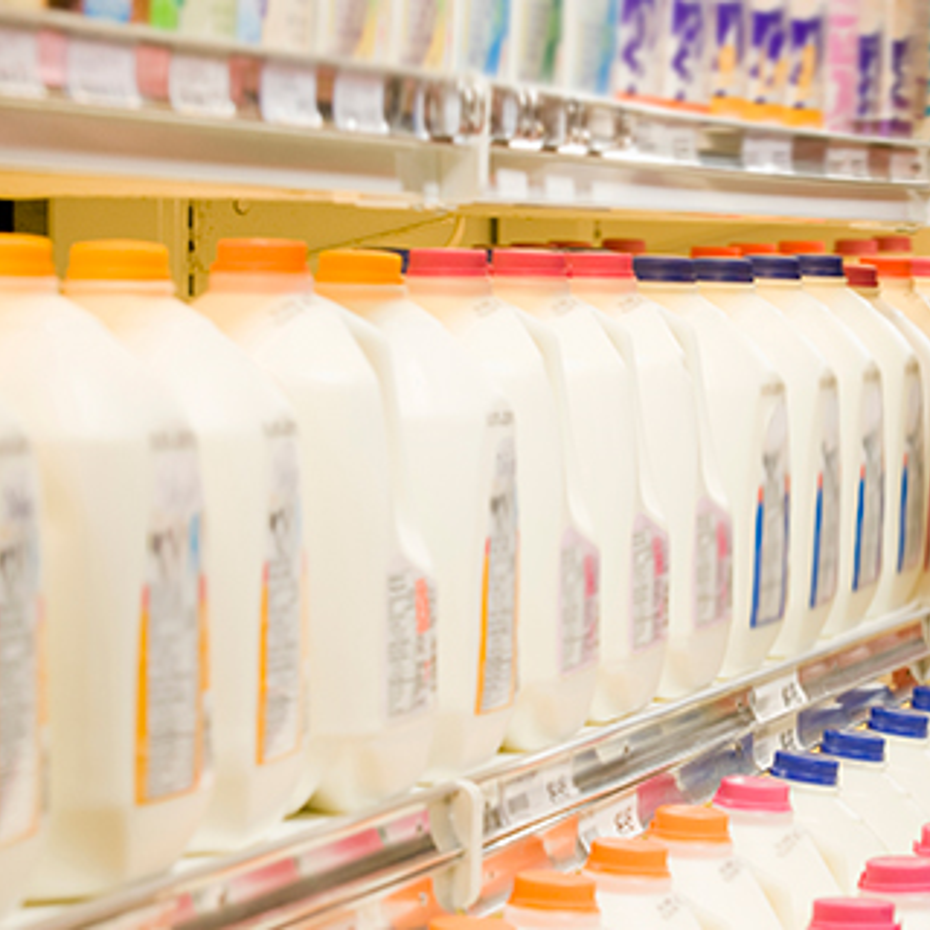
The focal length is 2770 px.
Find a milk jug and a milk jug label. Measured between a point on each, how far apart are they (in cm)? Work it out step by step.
Milk jug: pixel (100, 565), depth ≈ 107.3 cm
Milk jug label: pixel (15, 658), depth ≈ 104.1 cm
Offset across the image ≈ 4.2 cm
Depth offset = 107.3 − 104.1 = 3.2 cm
Total distance = √(offset across the image² + depth offset²) = √(4.2² + 3.2²) = 5.3 cm
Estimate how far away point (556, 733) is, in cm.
137.2
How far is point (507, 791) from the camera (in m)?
1.313
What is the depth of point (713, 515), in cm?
146.8
